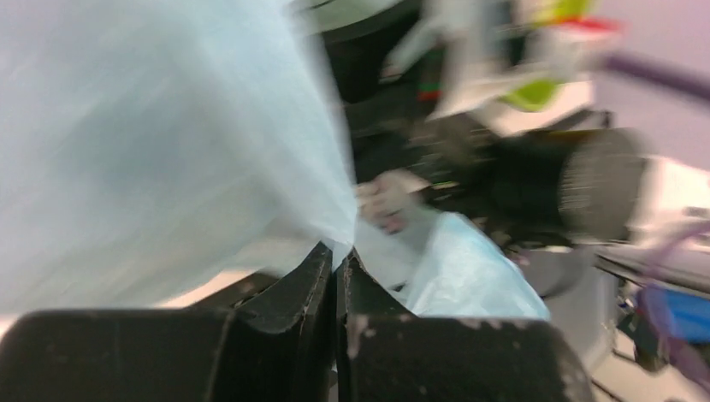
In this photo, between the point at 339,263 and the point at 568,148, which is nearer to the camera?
the point at 339,263

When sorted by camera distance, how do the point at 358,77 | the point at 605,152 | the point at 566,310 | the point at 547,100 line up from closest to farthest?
1. the point at 605,152
2. the point at 358,77
3. the point at 547,100
4. the point at 566,310

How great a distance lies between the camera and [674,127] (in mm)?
604

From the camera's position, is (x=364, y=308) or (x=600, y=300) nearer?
(x=364, y=308)

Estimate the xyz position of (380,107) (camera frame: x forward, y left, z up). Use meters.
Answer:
(0.183, -0.012, 0.046)

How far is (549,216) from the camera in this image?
18.7 cm

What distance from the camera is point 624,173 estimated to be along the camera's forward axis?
179 mm

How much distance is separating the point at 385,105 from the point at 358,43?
0.052 metres

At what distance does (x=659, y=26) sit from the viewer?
22.26 inches

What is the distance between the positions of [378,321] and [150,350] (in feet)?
0.064

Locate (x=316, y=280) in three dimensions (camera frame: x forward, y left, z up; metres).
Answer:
(0.097, 0.010, -0.021)

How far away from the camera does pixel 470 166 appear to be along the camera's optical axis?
0.721 feet

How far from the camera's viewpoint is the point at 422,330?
0.032 m

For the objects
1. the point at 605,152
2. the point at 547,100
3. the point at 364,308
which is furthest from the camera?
the point at 547,100

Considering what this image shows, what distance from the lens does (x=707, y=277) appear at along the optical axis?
64.3 centimetres

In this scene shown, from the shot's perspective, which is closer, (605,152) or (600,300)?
(605,152)

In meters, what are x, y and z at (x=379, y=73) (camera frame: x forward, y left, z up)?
(0.223, -0.015, 0.076)

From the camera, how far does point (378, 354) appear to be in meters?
0.030

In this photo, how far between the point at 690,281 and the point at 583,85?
0.398 m

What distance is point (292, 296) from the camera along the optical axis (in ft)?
0.281

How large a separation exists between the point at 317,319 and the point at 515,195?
158 millimetres

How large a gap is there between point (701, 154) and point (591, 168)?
60.9 centimetres

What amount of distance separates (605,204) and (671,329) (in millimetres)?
1030
